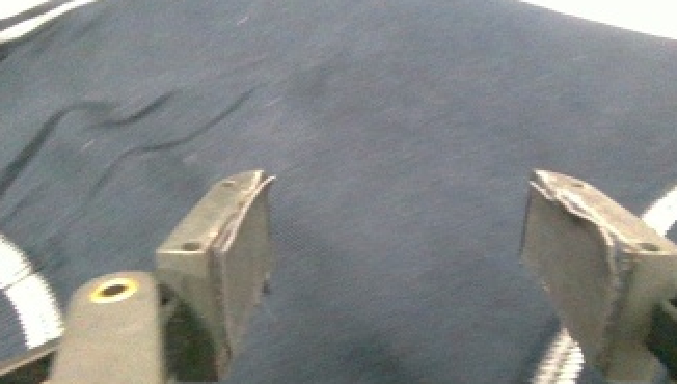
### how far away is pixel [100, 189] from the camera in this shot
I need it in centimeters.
19.4 centimeters

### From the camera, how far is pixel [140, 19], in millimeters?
312 millimeters

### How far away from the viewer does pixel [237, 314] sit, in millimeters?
81 millimeters

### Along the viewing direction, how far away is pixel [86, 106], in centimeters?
23.9 centimeters

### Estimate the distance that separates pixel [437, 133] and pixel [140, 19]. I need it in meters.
0.228 meters

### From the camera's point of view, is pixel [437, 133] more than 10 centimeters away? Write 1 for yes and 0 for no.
1

